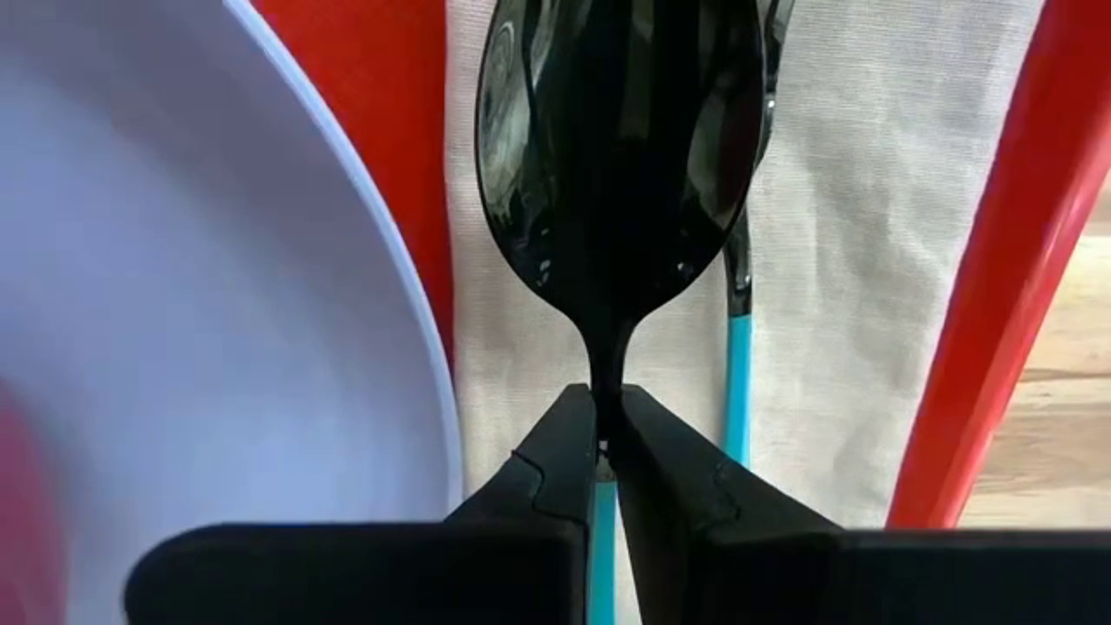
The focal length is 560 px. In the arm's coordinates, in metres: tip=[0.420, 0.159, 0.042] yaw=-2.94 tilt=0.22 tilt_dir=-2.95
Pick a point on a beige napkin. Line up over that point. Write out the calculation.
Beige napkin: at (900, 66)
Spot straight below the gripper: (577, 359)
Offset right in the image ≈ 0.067 m
Offset up in the image ≈ 0.065 m
Image right, in the arm's axes = (cos(yaw), sin(yaw)) = (cos(-2.94), sin(-2.94)) = (-0.980, -0.200)
Image up, in the arm's axes = (-sin(yaw), cos(yaw)) = (0.200, -0.980)
Move = offset right · image right + offset up · image up = 0.067 · (-0.980, -0.200) + 0.065 · (0.200, -0.980) = (-0.053, -0.077) m
Target = tip + move = (0.420, 0.159) + (-0.053, -0.077) = (0.367, 0.082) m
Length of the move = √((-0.053)² + (-0.077)²) = 0.093 m
Lined up before the move (within 0.02 m)? 0.093 ≥ 0.02, so no
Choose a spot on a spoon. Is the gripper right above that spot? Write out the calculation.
Spoon: at (618, 115)
Spot straight below the gripper: (577, 359)
Offset right in the image ≈ 0.000 m
Offset up in the image ≈ 0.055 m
Image right, in the arm's axes = (cos(yaw), sin(yaw)) = (cos(-2.94), sin(-2.94)) = (-0.980, -0.200)
Image up, in the arm's axes = (-sin(yaw), cos(yaw)) = (0.200, -0.980)
Move = offset right · image right + offset up · image up = 0.000 · (-0.980, -0.200) + 0.055 · (0.200, -0.980) = (0.011, -0.054) m
Target = tip + move = (0.420, 0.159) + (0.011, -0.054) = (0.431, 0.105) m
Length of the move = √(0.011² + (-0.054)²) = 0.055 m
Lined up (within 0.02 m)? 0.055 ≥ 0.02, so no
